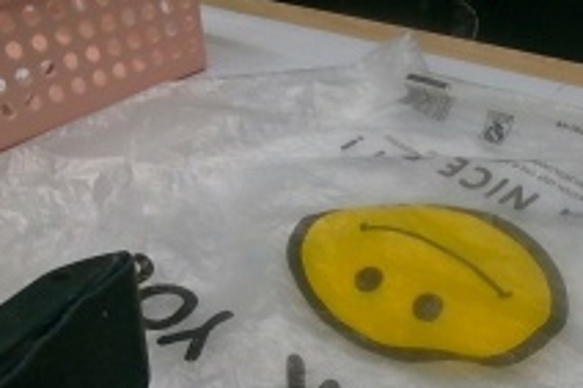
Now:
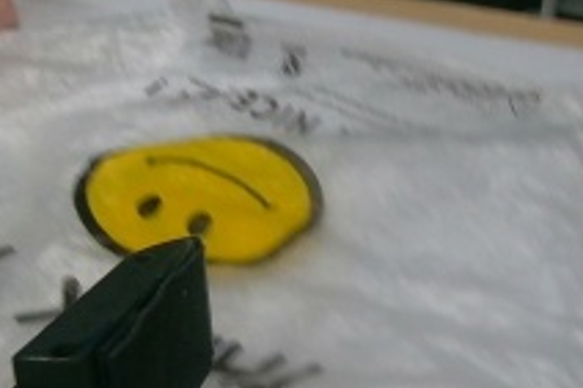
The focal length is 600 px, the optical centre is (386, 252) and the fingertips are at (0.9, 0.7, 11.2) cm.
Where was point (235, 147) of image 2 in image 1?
[454, 219]
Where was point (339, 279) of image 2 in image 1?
out of view
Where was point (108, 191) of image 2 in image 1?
[322, 257]
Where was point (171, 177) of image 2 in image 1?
[390, 248]
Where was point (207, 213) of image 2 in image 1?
[436, 295]
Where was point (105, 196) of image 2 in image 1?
[320, 263]
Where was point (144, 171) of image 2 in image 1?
[359, 238]
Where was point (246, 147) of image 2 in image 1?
[467, 220]
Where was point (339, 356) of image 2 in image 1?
out of view
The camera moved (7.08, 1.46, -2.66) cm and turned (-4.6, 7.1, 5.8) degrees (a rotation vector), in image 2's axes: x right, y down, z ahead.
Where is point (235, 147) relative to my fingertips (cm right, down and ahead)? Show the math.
In image 1: (454, 219)
Lens distortion: small
With the camera's turn undone = (454, 219) rotated by (4.6, -7.1, -5.8) degrees = (374, 168)
Shift in x = 374 - 235 = 139 px
Pixels from centre = 374 - 386 = -12 px
Depth = (focal length × move right - pixels from centre × move ahead) / shift = (600 × 7.08 - (-12) × (-2.66)) / 139 = (4248 - 31.92) / 139 = 4216.08 / 139 = 30.3 cm
Right of the camera = (x - centre x) × depth / focal length = (235 - 386) × 30.3 / 600 = -7.6 cm
Down from the camera = (y - centre y) × depth / focal length = (147 - 252) × 30.3 / 600 = -5.3 cm
From the fingertips = (right, down, depth) - fingertips = (-7.6, -5.3, 30.3) - (0.9, 0.7, 11.2) = (-8.5, -6.0, 19.1) cm
Between the fingers? no
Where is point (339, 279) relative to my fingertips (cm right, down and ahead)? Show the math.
In image 1: out of view, so can't triangulate
Depth by eye ≈ 23.8 cm
Right of the camera = (x - centre x) × depth / focal length = (339 - 386) × 23.8 / 600 = -1.9 cm
Down from the camera = (y - centre y) × depth / focal length = (279 - 252) × 23.8 / 600 = 1.1 cm
From the fingertips = (right, down, depth) - fingertips = (-1.9, 1.1, 23.8) - (0.9, 0.7, 11.2) = (-2.8, 0.4, 12.6) cm
Between the fingers? no
